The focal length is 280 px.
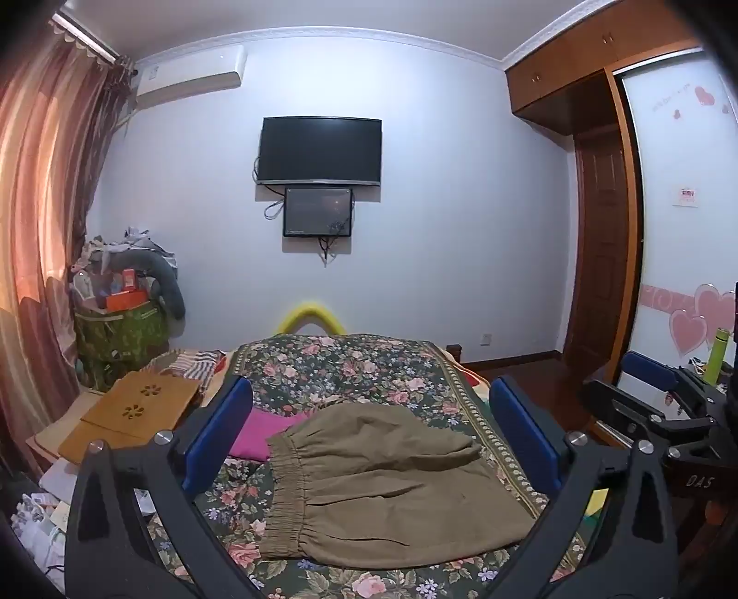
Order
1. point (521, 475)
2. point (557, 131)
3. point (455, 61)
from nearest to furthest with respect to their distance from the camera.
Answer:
point (521, 475)
point (455, 61)
point (557, 131)

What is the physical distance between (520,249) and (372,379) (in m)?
1.665

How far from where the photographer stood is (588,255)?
1.809 metres

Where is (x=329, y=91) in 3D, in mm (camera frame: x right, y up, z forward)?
(-266, 1331, 1462)

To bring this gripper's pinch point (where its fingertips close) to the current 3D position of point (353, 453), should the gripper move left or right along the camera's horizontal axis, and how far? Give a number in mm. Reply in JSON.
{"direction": "left", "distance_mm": 29}

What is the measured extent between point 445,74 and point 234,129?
5.009ft

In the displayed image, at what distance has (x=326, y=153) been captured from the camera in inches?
58.67

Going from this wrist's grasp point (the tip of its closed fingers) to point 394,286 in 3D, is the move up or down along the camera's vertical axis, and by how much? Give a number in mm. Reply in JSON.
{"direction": "up", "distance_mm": 103}

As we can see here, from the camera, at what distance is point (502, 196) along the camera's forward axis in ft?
5.944

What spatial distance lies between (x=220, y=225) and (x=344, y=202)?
77.7 centimetres

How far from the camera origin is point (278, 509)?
296mm

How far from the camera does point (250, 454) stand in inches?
20.52

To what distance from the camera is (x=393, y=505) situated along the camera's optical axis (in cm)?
31.4

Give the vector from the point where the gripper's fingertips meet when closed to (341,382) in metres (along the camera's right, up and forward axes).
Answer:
(-0.091, -0.234, 0.735)

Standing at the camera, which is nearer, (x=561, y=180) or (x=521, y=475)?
(x=521, y=475)

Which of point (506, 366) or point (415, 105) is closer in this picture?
point (415, 105)

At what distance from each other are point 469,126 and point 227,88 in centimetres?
170.5

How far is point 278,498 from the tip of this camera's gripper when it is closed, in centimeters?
35.2

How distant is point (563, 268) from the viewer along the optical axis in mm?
2043

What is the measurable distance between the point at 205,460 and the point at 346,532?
0.303m

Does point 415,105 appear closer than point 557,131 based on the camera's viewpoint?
Yes

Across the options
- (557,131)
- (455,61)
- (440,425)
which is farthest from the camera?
(557,131)

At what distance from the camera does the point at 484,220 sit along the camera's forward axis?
5.968 ft

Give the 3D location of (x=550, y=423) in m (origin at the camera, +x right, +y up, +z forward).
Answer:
(0.059, -0.041, 0.072)

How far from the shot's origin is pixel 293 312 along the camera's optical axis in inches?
67.28

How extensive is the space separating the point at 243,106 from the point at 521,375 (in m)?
2.783

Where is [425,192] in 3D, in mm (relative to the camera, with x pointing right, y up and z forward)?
(353, 674, 1709)
